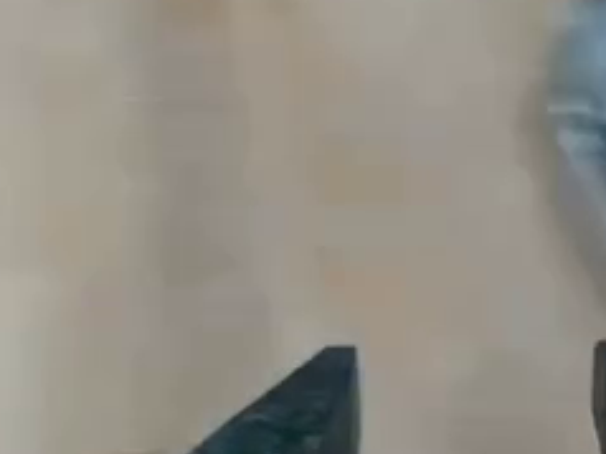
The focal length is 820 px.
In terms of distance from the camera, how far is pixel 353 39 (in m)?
0.165

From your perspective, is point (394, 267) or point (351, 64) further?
point (351, 64)

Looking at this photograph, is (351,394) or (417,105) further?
(417,105)

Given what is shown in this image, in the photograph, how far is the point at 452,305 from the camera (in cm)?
13.9

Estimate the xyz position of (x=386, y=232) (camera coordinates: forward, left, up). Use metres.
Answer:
(0.145, -0.015, -0.001)

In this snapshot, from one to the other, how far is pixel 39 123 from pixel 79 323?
3.9 cm

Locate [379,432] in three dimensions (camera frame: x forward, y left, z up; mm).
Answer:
(128, -12, -32)

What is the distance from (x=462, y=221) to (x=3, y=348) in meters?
0.078

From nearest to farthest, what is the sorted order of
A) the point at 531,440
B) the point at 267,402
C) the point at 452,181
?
the point at 267,402, the point at 531,440, the point at 452,181

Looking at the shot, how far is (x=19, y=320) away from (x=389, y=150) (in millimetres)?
69

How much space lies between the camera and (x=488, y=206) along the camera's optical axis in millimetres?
149

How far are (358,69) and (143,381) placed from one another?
7.2 cm

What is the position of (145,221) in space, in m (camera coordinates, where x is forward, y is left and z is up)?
(0.143, 0.026, 0.001)

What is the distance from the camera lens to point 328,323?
0.447 ft

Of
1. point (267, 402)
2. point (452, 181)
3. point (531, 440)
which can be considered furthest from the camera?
point (452, 181)

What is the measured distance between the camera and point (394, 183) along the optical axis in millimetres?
150

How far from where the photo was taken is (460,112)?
158 millimetres

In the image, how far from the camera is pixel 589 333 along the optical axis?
0.138 meters

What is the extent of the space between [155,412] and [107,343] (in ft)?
0.044

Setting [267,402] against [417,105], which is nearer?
[267,402]

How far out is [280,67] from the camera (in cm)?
16.0

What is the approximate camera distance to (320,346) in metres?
0.134
